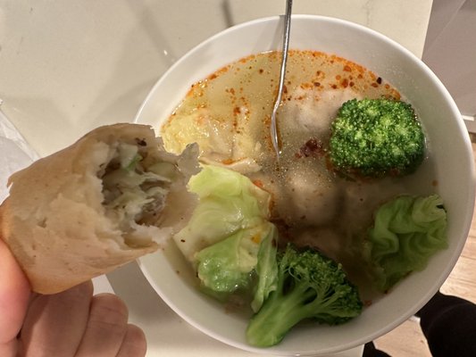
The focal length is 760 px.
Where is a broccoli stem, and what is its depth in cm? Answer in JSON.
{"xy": [279, 316], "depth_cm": 38.9}
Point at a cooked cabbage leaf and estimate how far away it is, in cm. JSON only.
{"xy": [221, 209], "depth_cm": 42.2}
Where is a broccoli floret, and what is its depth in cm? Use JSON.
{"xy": [304, 296], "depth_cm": 39.8}
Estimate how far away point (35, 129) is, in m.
0.46
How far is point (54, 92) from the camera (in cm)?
45.5
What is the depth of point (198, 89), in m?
0.43
